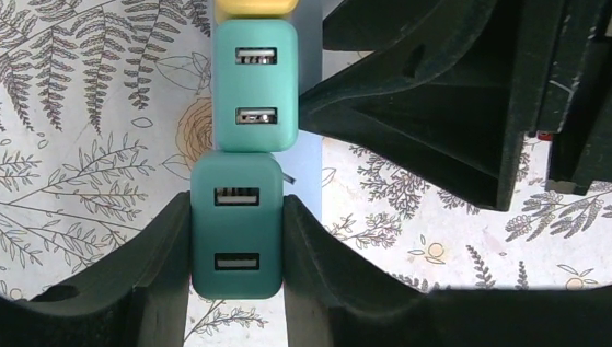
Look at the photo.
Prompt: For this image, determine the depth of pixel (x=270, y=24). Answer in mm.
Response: 136 millimetres.

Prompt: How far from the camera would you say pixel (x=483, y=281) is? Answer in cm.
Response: That's 24.4 centimetres.

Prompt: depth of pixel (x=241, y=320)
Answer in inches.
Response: Around 8.9 inches.

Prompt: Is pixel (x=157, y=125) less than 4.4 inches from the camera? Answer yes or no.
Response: No

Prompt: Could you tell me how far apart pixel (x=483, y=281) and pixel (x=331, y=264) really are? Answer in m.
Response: Roughly 0.175 metres.

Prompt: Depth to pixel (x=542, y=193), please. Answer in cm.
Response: I'd estimate 24.1 centimetres.

